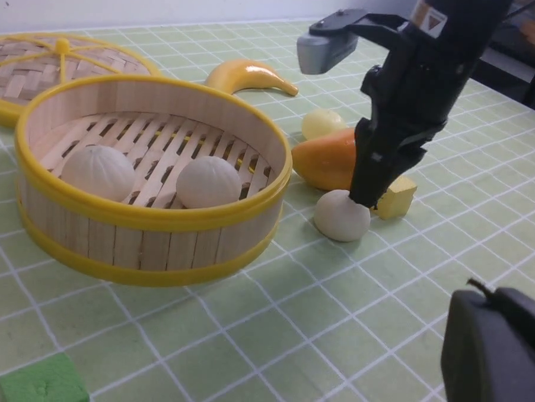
Width of the basket at [140, 241] please.
Answer: 20.1 centimetres
What is the distance between the camera and the green cube at [45, 382]?
Answer: 27.7 centimetres
